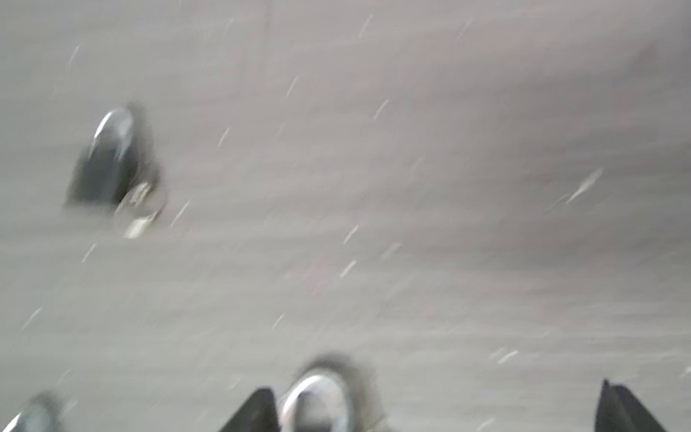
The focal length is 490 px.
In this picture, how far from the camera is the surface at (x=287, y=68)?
approximately 10.8 in

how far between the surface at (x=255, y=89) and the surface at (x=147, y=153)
approximately 2.8 in

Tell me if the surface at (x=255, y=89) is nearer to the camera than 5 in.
no

